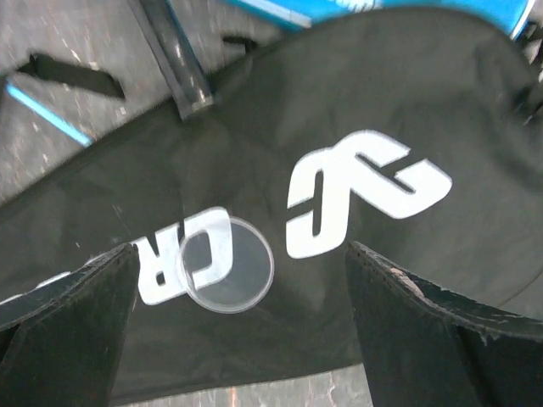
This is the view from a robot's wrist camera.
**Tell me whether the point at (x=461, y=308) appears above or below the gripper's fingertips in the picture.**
Below.

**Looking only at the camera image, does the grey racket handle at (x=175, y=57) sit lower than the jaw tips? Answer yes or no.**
No.

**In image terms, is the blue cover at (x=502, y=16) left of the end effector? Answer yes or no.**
No.

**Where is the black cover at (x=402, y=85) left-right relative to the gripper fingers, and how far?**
10.9 centimetres right.

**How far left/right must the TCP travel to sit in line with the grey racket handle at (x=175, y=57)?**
4.2 centimetres left.

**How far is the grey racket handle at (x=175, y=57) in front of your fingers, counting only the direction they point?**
Roughly 14.3 centimetres.

